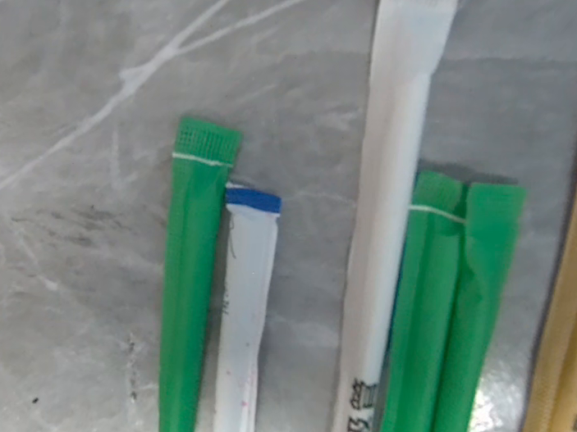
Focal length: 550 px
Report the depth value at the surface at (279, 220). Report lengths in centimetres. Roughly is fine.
around 12 cm
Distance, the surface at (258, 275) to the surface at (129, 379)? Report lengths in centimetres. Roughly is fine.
around 4 cm
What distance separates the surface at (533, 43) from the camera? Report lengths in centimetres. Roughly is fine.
around 13 cm
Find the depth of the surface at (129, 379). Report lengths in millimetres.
around 126 mm
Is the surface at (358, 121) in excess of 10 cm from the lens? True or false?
true
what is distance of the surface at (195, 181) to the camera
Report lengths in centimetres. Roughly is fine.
around 12 cm
